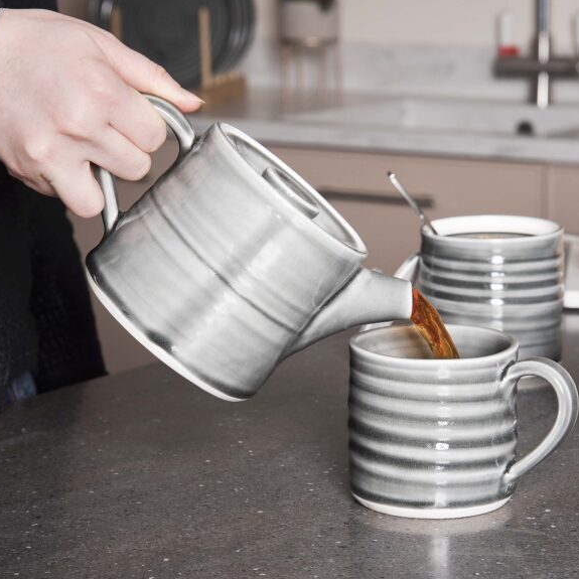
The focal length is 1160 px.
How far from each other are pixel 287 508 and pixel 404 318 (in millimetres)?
144

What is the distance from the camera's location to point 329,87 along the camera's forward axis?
3.26 m

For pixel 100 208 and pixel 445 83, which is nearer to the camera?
pixel 100 208

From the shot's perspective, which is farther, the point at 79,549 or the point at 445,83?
the point at 445,83

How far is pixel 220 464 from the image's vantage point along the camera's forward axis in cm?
83

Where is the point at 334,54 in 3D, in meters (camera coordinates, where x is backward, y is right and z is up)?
(-3.21, 0.13, 0.65)

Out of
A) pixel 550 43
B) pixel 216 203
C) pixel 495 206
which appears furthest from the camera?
pixel 550 43

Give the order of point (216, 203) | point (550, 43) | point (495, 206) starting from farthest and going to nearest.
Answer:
point (550, 43) > point (495, 206) > point (216, 203)

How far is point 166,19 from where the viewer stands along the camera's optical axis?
3169 millimetres

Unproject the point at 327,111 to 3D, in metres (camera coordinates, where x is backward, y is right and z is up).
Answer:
(-2.76, 0.09, 0.42)

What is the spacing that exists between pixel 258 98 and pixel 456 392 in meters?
2.45

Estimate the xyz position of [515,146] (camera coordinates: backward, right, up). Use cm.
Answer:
(-220, 43, 27)

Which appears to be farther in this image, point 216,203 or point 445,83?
point 445,83

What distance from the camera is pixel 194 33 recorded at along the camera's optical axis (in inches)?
124

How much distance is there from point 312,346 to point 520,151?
120 cm

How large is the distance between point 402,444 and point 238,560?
0.40ft

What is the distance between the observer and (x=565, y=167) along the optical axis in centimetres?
217

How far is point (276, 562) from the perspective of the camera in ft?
2.21

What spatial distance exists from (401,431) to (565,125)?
2.16 metres

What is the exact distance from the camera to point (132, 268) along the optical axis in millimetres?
683

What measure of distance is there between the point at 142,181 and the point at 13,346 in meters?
1.51

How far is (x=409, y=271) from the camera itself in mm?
1051

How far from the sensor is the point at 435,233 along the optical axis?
103cm
